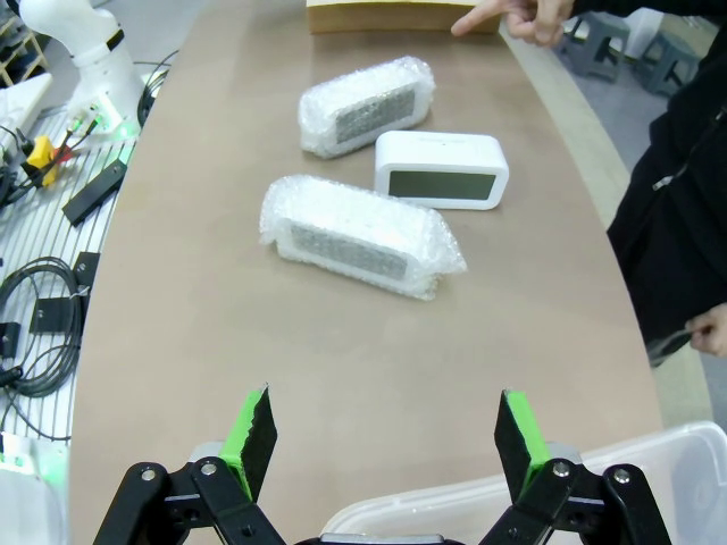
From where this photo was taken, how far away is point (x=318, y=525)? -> 11.6 in or so.
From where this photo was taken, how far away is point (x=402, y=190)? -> 16.4 in or so.
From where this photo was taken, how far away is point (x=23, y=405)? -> 18.0 in or so.
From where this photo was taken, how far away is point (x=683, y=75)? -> 77.2 in or so.
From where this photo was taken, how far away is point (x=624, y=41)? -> 74.6 in or so.
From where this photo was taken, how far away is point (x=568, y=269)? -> 16.1 in or so.
